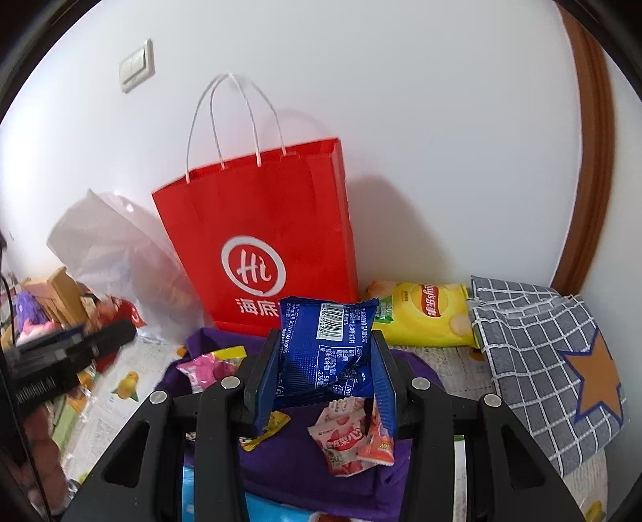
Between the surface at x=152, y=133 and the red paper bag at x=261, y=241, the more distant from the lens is the surface at x=152, y=133.
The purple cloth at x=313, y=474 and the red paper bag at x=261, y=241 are ten inches apart.
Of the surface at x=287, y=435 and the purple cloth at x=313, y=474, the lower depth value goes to the purple cloth at x=313, y=474.
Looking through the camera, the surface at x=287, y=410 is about eleven inches away.
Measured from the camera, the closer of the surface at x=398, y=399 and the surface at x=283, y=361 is the surface at x=398, y=399.
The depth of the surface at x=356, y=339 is four inches.
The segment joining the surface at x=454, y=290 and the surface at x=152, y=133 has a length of twenty-three inches.
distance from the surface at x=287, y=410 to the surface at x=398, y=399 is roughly ten inches
